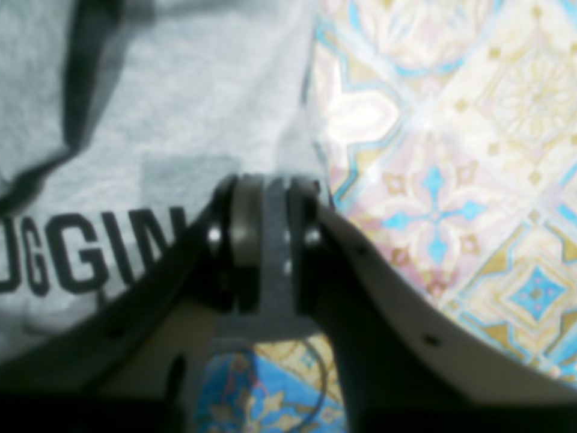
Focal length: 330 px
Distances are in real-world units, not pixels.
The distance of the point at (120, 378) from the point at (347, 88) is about 167 millimetres.
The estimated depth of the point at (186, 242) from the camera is 86 millimetres.
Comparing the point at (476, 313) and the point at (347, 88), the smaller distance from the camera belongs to the point at (347, 88).
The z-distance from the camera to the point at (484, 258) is 207 millimetres.
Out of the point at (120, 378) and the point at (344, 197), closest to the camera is the point at (120, 378).
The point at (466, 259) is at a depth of 206 millimetres.
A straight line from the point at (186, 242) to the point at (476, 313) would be 201 millimetres long.
